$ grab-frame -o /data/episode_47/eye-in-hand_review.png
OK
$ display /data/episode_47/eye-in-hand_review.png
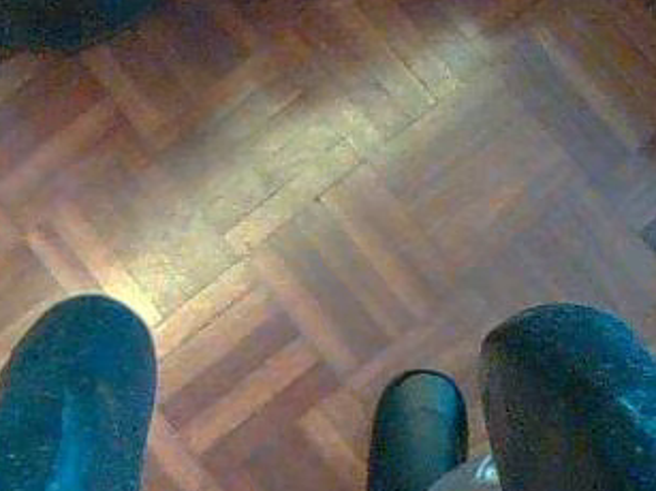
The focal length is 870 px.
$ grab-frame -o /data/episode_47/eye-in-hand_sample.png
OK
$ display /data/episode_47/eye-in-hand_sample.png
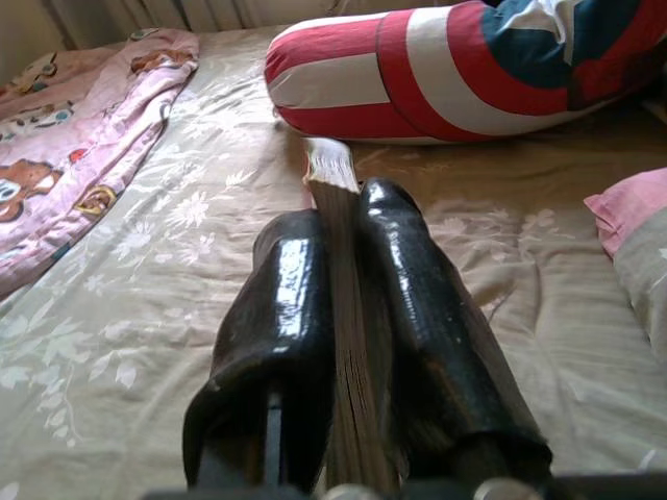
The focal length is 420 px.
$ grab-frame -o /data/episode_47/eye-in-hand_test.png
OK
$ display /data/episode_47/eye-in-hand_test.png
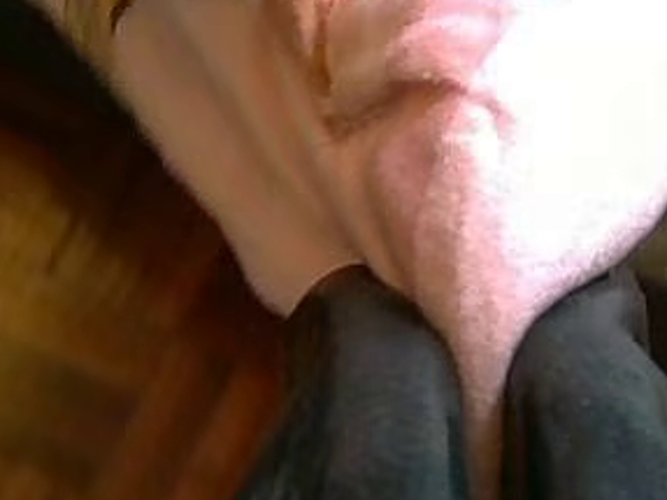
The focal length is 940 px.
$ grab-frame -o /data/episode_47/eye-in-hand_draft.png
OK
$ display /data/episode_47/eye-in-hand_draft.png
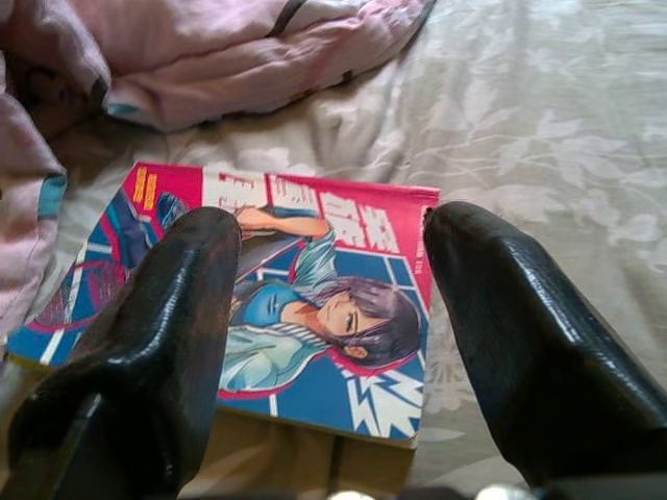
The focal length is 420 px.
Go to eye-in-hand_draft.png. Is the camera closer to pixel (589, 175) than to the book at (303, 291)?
No.
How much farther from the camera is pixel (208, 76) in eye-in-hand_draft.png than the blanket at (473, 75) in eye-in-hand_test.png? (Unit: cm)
23.0cm.
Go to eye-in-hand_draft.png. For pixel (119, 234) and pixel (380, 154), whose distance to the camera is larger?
Pixel (380, 154).
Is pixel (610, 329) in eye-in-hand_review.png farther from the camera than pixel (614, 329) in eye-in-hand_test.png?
Yes.
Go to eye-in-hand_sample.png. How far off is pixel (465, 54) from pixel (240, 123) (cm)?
Approximately 51.5cm.
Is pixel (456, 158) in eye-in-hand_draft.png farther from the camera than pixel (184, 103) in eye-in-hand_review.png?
No.
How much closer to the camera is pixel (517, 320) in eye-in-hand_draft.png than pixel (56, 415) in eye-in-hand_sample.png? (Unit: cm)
41.5cm.
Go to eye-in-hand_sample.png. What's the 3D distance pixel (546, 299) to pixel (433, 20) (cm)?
Approximately 43.4cm.
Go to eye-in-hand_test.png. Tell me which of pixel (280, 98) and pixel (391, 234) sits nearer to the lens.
Pixel (391, 234).
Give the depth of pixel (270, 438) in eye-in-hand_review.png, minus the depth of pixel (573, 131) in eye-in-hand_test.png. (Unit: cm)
57.2cm.
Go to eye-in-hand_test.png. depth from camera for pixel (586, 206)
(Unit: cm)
Approximately 7.6cm.
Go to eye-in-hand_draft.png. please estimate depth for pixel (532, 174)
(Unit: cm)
Approximately 27.6cm.
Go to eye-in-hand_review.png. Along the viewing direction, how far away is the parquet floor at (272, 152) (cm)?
Approximately 68.7cm.
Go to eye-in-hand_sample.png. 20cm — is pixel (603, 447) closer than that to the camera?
No.
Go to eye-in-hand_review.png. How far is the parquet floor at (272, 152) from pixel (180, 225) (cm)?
Approximately 9.3cm.
